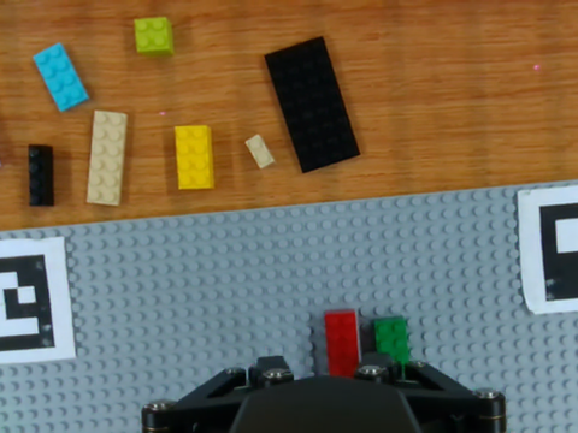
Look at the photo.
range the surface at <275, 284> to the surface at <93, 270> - 9.7 cm.
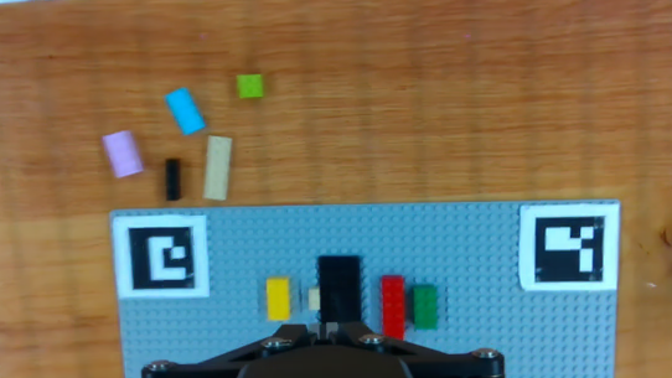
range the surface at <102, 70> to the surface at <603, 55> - 36.7 cm.
